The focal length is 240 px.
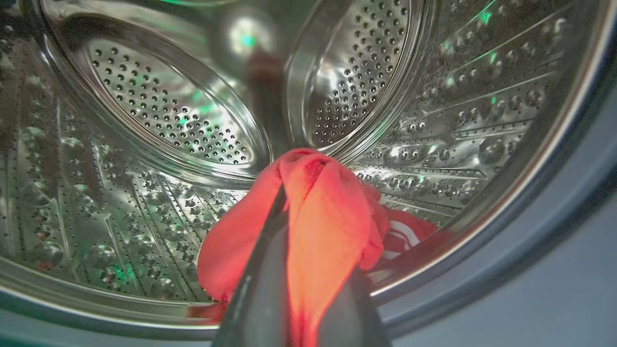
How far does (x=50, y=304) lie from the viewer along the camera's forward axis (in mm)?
139

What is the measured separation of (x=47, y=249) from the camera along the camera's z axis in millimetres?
161

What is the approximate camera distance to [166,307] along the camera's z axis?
194 mm

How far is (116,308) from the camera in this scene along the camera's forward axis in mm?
170

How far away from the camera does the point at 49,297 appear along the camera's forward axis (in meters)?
0.14

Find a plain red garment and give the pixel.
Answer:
(328, 211)
